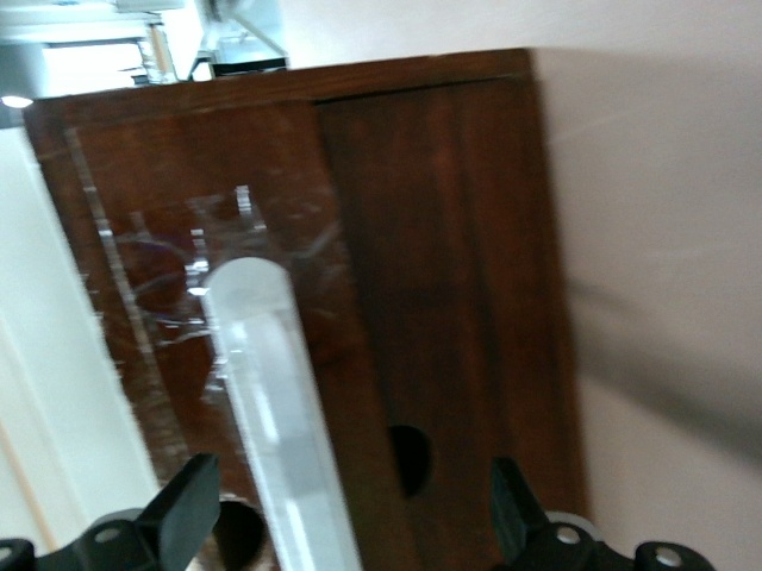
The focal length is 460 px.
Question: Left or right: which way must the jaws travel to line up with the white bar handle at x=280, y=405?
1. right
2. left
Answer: 2.

